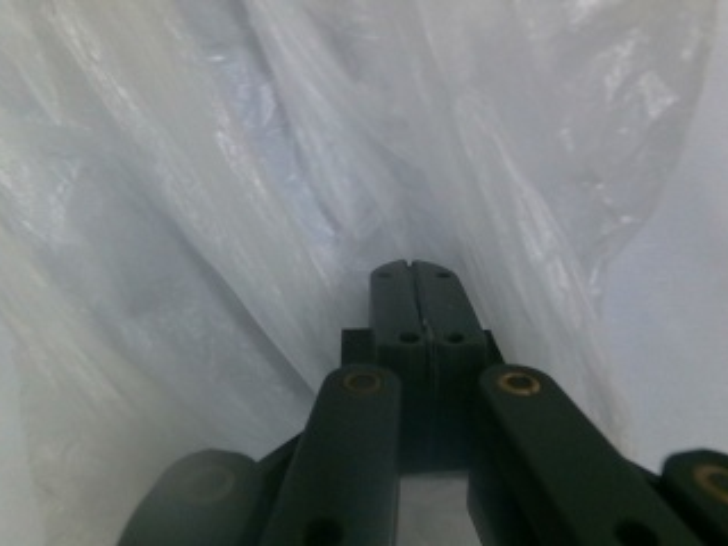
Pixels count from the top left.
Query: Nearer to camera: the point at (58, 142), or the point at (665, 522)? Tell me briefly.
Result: Going with the point at (665, 522).
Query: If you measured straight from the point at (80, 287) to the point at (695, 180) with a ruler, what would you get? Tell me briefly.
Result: Around 142 mm, point to point.
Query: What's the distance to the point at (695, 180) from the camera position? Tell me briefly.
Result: It's 125 mm away.
